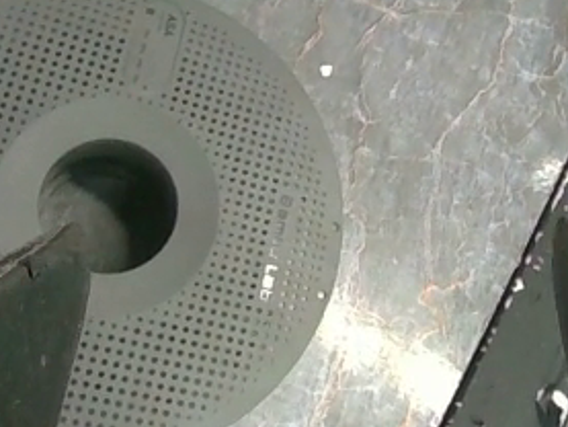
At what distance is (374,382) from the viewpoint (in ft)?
1.36

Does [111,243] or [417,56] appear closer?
[111,243]

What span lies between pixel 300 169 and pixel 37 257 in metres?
0.23

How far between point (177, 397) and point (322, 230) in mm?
91

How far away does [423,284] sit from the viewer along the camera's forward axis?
0.43 metres

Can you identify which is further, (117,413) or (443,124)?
(443,124)

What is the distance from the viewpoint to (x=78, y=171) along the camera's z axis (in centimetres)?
38.3

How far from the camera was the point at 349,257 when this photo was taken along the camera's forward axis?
0.42 meters

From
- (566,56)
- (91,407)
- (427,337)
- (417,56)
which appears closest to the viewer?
(91,407)

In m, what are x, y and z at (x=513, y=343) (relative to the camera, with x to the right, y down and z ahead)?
(0.126, 0.071, 0.440)

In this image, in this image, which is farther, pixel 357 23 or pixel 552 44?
pixel 552 44

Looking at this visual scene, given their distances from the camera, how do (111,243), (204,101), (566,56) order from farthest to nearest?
1. (566,56)
2. (111,243)
3. (204,101)

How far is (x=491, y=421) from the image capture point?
0.43m

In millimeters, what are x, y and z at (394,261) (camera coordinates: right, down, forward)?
(59, 25, 430)

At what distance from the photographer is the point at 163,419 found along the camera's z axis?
0.32 m

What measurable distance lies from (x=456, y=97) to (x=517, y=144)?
0.05 metres

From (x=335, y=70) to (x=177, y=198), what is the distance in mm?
146

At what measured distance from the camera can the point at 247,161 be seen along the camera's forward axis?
1.138 feet

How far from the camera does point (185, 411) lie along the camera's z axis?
1.057 feet

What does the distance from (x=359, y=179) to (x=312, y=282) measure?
10.3 centimetres

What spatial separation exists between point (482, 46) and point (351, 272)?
16.2 cm

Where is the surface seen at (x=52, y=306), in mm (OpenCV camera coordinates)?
(-38, 15, 135)

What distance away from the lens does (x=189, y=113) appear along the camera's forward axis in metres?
0.34
